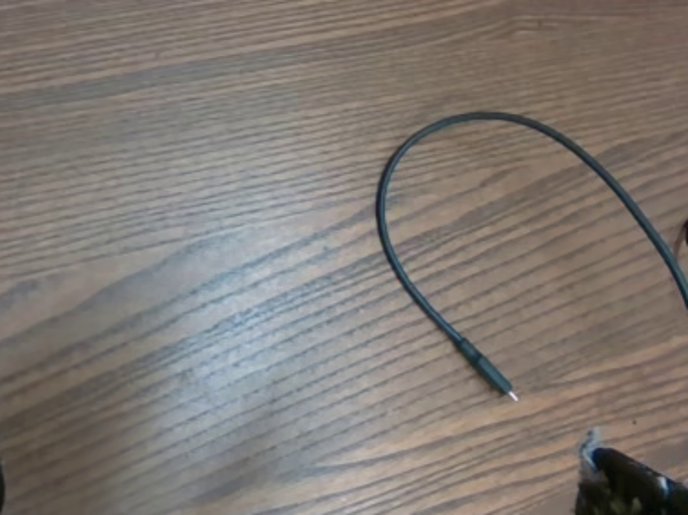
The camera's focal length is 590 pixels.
Depth of the small plug @ 476,359 from the viewer in centimeters? No need to be exact. Reply in plain English. -> The photo places the small plug @ 476,359 at a depth of 31 cm.
From the jaws, how far left or right is the small plug @ 476,359 in centimeters? No need to be exact. Reply in plain English. -> Taken left-right from the claw, the small plug @ 476,359 is located 9 cm right.
